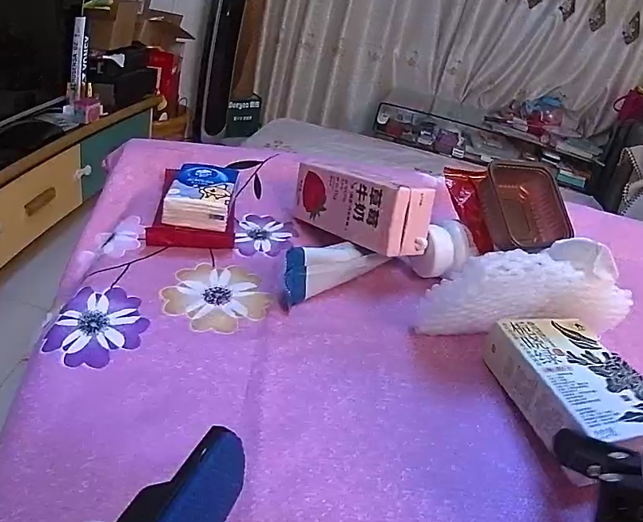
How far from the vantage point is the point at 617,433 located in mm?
199

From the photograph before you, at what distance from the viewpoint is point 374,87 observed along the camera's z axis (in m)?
2.840

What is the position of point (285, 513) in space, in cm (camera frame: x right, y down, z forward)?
(-2.0, 11.0, 19.7)

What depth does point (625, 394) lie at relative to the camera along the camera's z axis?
0.227 metres

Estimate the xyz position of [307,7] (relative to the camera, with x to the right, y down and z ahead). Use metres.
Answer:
(-0.149, -1.490, 2.640)

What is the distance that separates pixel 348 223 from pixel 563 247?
15.7 centimetres

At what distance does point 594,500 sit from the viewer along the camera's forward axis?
0.209m

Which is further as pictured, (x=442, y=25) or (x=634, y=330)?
(x=442, y=25)

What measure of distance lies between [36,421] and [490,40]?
116.31 inches

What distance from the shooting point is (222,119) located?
2505 millimetres

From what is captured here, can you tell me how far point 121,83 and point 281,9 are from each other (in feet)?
4.186

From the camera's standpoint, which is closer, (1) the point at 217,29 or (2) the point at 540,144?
(1) the point at 217,29

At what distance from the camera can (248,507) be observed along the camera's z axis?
0.198 m

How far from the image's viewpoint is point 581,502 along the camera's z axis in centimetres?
20.8

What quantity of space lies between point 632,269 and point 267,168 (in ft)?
1.296

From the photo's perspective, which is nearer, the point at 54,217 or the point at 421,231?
the point at 421,231

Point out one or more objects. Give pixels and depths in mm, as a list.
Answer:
- box [570,372]: 247 mm
- blue-capped tube [323,272]: 332 mm
- pink milk carton [363,204]: 356 mm
- tissue pack [199,196]: 379 mm

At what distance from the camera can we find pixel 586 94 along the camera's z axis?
2.520 metres
